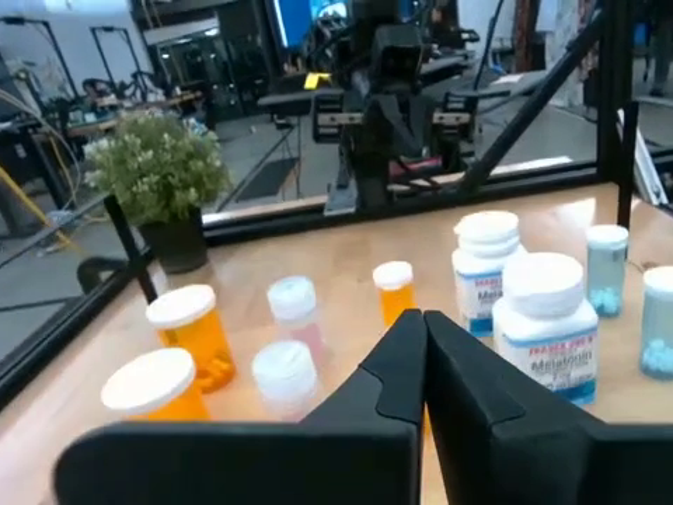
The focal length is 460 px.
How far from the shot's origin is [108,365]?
1.584 ft

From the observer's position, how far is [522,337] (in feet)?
0.722

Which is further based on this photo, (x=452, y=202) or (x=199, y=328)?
(x=452, y=202)

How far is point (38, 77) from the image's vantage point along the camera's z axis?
4.471 meters

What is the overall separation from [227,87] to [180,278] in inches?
181.13

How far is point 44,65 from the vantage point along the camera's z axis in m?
4.458

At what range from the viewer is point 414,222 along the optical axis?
66.8cm

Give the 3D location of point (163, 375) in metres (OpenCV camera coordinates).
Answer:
(-0.089, 0.064, 0.244)

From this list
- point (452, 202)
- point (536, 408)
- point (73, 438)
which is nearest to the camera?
point (536, 408)

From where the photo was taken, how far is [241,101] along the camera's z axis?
4.875 meters

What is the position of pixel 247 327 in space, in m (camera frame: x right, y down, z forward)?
(-0.093, 0.080, 0.493)

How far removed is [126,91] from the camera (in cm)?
469.2

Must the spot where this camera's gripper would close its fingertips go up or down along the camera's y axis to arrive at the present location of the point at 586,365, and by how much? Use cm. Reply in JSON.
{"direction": "down", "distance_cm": 3.9}

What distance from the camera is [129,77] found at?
4.682 metres

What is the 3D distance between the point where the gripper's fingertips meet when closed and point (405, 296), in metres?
0.199

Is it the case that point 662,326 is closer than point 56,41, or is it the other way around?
point 662,326

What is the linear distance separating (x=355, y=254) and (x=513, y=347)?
1.288 feet

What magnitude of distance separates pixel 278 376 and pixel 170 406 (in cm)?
5.6

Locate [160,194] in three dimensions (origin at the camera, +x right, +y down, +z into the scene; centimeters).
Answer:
(-21.6, -7.2, 58.3)

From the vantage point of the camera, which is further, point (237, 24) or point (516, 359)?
point (237, 24)

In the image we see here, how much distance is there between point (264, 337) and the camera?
383mm

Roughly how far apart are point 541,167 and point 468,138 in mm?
279

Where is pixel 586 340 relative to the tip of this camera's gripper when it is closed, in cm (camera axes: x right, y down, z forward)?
(10.7, 2.4, 11.1)

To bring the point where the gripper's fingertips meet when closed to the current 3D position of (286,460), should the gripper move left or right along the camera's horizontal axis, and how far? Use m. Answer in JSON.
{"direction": "left", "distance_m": 0.024}

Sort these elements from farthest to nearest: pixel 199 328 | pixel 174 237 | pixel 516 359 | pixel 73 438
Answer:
pixel 174 237, pixel 73 438, pixel 199 328, pixel 516 359

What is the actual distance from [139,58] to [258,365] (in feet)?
16.945

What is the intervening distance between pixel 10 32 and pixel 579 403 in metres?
5.463
